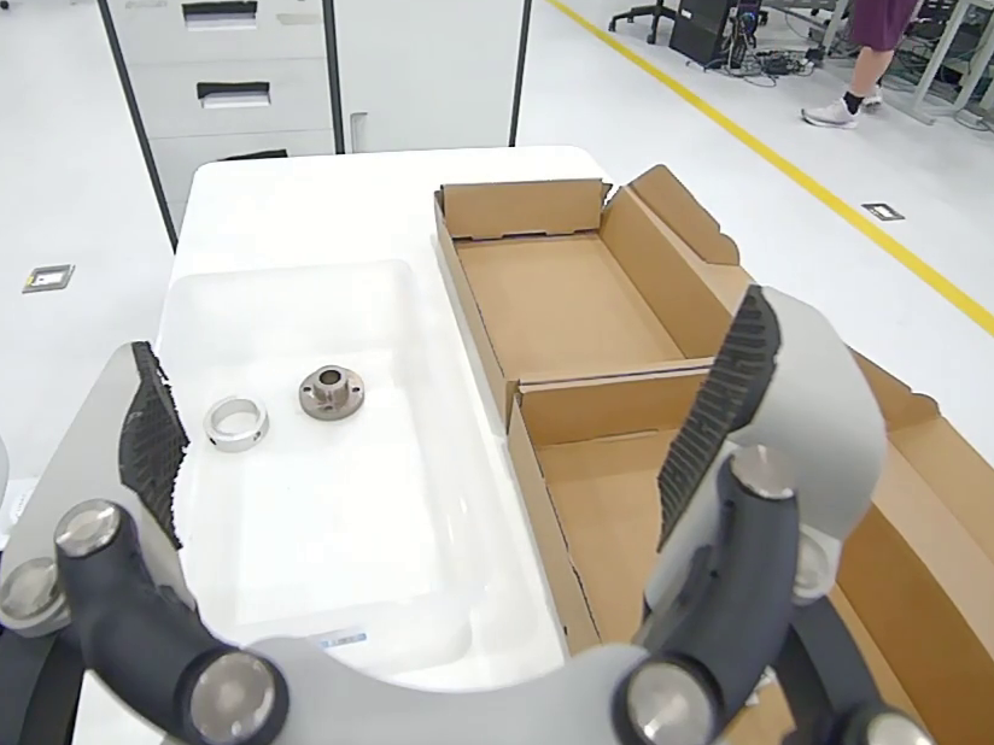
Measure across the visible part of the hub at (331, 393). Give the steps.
Physical span: about 5.5 cm
Edges: (299, 393), (364, 393)
Span in pixels = 364 - 299 = 65 px
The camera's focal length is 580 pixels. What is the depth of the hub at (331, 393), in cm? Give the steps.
Distance from the camera = focal length * physical span / span in pixels = 580 * 5.5 / 65 = 49.1 cm
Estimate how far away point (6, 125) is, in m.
2.38
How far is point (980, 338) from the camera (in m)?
1.68
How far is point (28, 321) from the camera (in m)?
1.50
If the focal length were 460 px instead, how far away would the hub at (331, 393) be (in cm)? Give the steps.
Distance from the camera = focal length * physical span / span in pixels = 460 * 5.5 / 65 = 38.9 cm
